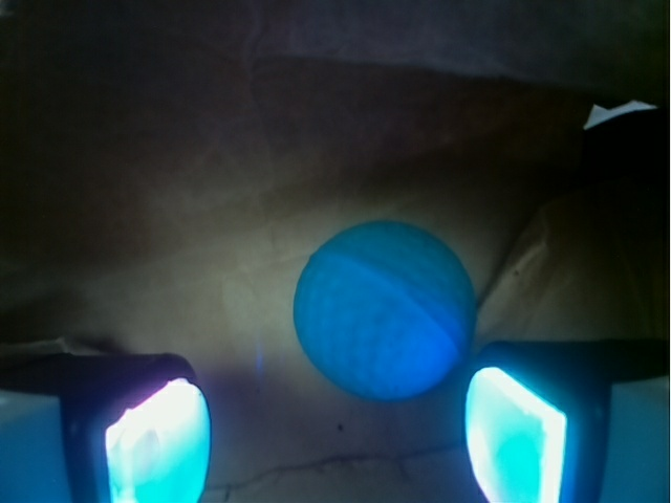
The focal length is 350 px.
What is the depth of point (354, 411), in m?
0.097
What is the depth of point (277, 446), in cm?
9.7
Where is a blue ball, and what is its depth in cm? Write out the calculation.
Position in the image: (383, 308)
Opposite edges: (321, 246), (448, 373)
Size in pixels = sqrt((448 - 321)**2 + (373 - 246)**2) = 180 px
Actual size ~ 3.6 cm
Distance from the camera = focal length * actual size / size in pixels = 350 * 3.6 / 180 = 7.0 cm
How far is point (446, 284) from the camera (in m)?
0.067
